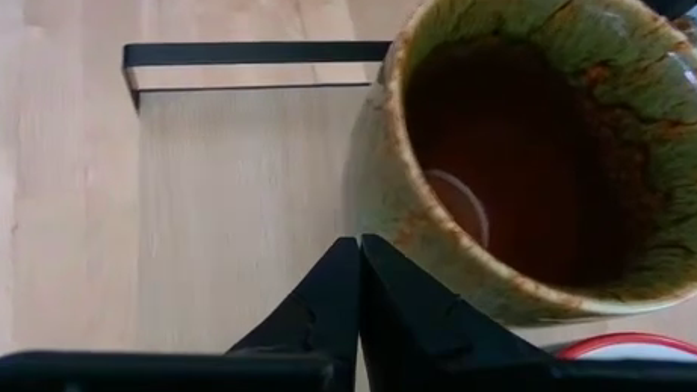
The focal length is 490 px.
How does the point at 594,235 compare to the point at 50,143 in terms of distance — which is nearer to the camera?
the point at 594,235

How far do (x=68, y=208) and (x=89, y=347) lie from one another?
10.0 centimetres

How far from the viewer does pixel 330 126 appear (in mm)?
241

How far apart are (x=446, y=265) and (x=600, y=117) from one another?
0.093 meters

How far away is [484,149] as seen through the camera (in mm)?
212

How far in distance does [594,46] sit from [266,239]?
0.474 feet

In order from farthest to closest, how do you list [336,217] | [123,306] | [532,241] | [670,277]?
[123,306] → [336,217] → [532,241] → [670,277]

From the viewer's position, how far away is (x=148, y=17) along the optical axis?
0.408m

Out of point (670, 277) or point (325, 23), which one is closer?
point (670, 277)

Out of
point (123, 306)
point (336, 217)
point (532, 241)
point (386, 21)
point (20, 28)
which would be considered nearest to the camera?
point (532, 241)

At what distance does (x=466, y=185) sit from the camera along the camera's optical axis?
0.224m

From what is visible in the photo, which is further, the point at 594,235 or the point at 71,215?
the point at 71,215

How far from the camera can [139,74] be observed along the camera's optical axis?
223 mm

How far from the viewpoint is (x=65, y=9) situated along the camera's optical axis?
0.394 meters

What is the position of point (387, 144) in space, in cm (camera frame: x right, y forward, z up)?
(0.9, 11.7, 1.2)

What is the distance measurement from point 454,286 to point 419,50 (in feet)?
0.219

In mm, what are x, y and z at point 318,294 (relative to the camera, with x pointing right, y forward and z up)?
(-5, 74, -15)

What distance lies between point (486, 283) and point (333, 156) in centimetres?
13.2

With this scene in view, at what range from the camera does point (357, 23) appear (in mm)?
452

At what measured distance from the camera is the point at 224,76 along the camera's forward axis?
23.7 cm

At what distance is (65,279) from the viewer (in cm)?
32.3

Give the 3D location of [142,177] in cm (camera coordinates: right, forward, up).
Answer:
(-9.2, 21.3, 0.8)

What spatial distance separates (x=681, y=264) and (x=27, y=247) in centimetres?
36.4
